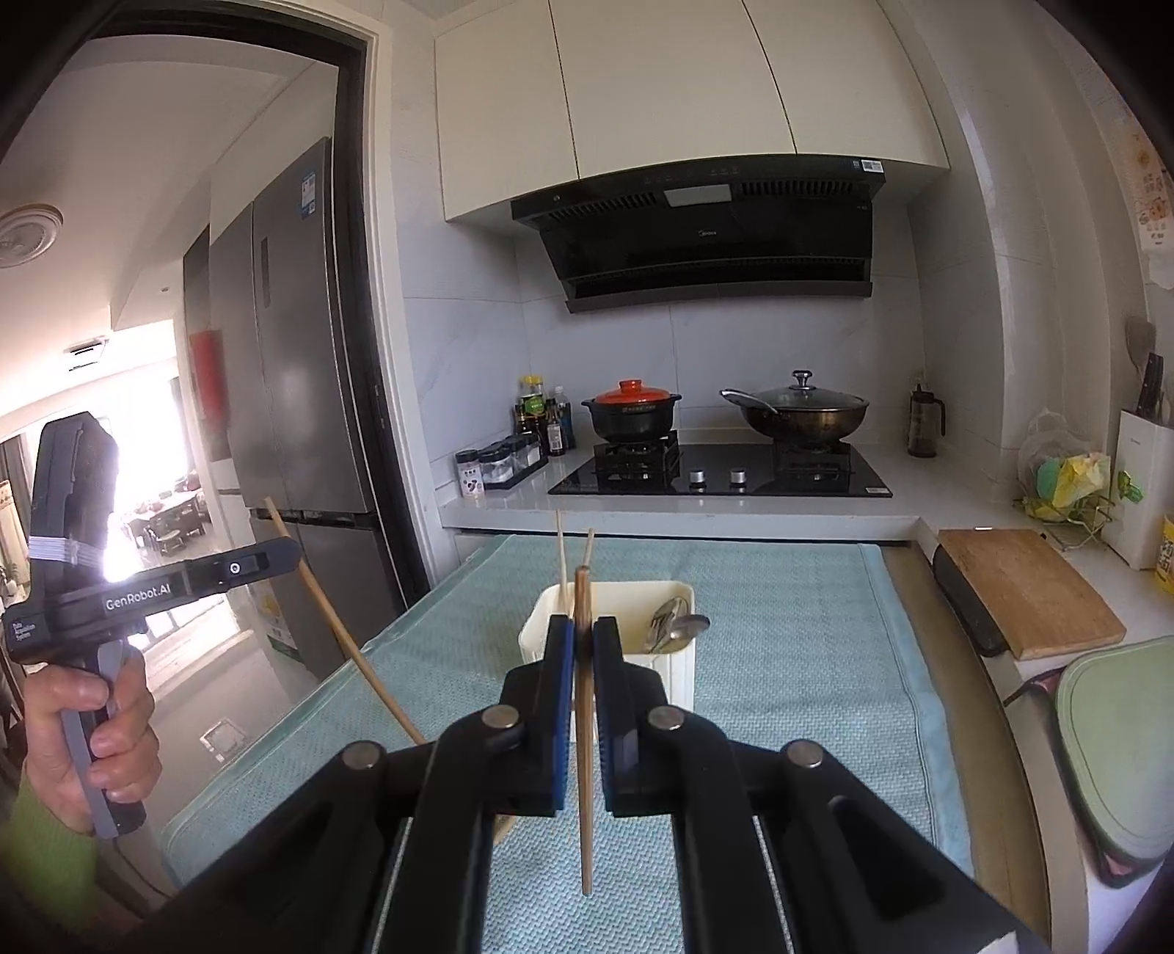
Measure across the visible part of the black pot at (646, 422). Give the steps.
True size ≈ 20.2 cm
Edge pixels: (592, 423), (672, 417)
Size in pixels = √((672 - 592)² + (423 - 417)²) = 80 px
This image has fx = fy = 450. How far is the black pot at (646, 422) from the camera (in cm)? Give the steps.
Depth = focal length × true size / size in pixels = 450 × 20.2 / 80 = 113.6 cm
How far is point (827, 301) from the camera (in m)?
1.059
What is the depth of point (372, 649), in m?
0.617
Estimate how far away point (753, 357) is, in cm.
120.6
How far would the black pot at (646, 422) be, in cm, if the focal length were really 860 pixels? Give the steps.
Depth = focal length × true size / size in pixels = 860 × 20.2 / 80 = 217.2 cm
